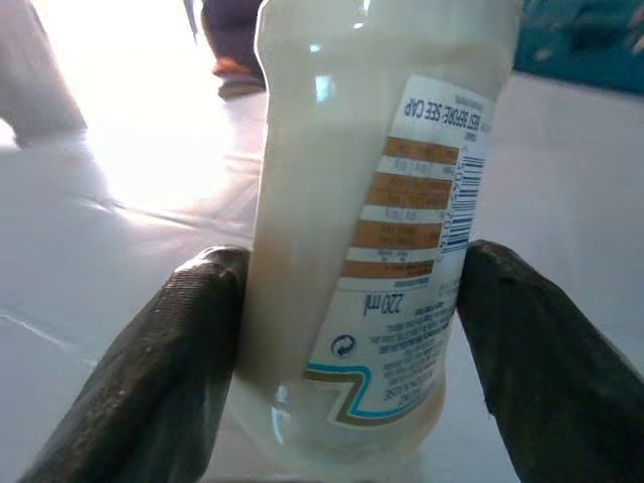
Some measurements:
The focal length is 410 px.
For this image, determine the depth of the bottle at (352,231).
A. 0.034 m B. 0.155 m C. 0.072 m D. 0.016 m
C.
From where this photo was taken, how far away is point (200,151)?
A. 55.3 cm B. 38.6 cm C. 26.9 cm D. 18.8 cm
B.
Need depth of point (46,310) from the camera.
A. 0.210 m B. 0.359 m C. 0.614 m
A.
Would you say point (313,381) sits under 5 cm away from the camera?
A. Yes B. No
B.
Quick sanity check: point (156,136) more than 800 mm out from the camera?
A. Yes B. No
B.
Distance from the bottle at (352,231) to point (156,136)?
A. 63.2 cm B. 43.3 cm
B.
